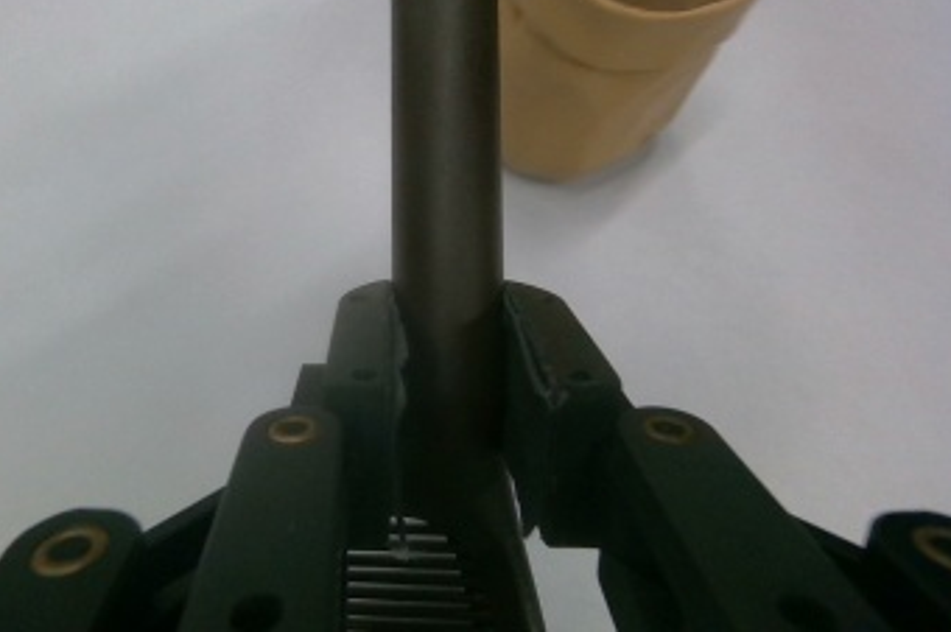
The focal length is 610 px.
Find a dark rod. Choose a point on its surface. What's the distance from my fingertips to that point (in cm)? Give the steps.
Where the fingertips would meet: at (441, 336), depth: about 11.4 cm
Dark rod: at (448, 264), depth: about 8.3 cm
Ahead = object depth - fingertip depth = 8.3 - 11.4 = -3.1 cm
Right of the fingertips: about -0.1 cm
Down from the fingertips: about -1.2 cm
Straight-line distance = sqrt(ahead^2 + right^2 + down^2) = sqrt((-3.1)^2 + (-0.1)^2 + (-1.2)^2) = 3.3 cm
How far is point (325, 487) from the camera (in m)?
0.06
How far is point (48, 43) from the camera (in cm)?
21.1
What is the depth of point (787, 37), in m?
0.27
